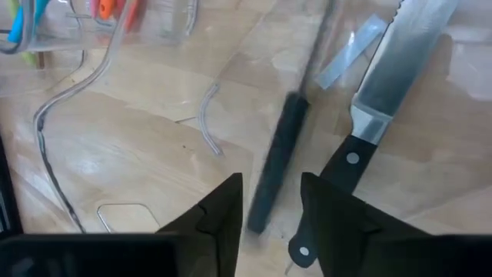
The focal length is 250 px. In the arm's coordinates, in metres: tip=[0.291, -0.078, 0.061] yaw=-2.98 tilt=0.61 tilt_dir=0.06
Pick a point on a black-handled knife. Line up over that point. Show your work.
Black-handled knife: pixel (361, 146)
Going straight down, the gripper lands at: (319, 145)
Error right in the image ≈ 0.027 m
Error up in the image ≈ 0.010 m
Image right, in the arm's axes = (cos(yaw), sin(yaw)) = (cos(-2.98), sin(-2.98)) = (-0.987, -0.161)
Image up, in the arm's axes = (-sin(yaw), cos(yaw)) = (0.161, -0.987)
Move = error right × image right + error up × image up = 0.027 × (-0.987, -0.161) + 0.010 × (0.161, -0.987) = (-0.025, -0.014) m
Goal = tip + move = (0.291, -0.078) + (-0.025, -0.014) = (0.266, -0.092) m
Length of the move = √((-0.025)² + (-0.014)²) = 0.029 m
Lined up before moving (within 0.02 m)? 0.029 ≥ 0.02, so no
